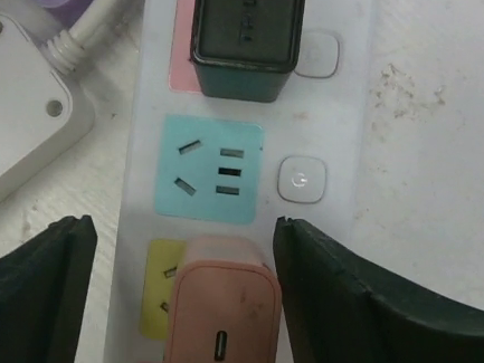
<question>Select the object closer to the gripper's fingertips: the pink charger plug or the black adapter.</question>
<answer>The pink charger plug</answer>
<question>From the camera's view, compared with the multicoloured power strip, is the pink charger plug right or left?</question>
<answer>Left</answer>
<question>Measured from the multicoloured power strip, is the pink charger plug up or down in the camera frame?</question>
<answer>Down</answer>
